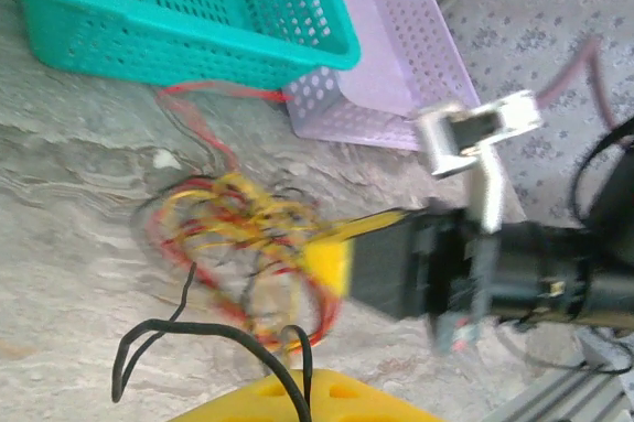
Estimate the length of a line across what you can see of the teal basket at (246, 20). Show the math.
Physical size ≈ 24.1 cm
Opposite edges: (28, 28), (352, 28)
Size in pixels = 352 - 28 = 324 px
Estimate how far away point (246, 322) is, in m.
0.325
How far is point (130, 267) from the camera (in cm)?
29.1
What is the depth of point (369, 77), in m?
0.557
